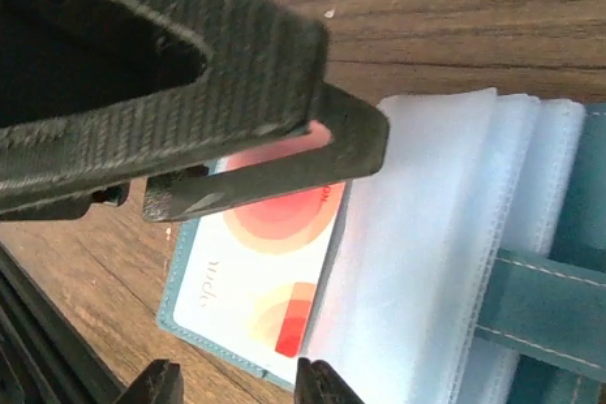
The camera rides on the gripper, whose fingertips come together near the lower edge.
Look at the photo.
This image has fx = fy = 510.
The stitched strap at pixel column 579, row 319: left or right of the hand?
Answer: right
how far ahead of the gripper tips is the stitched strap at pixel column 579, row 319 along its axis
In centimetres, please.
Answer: 1.7 centimetres
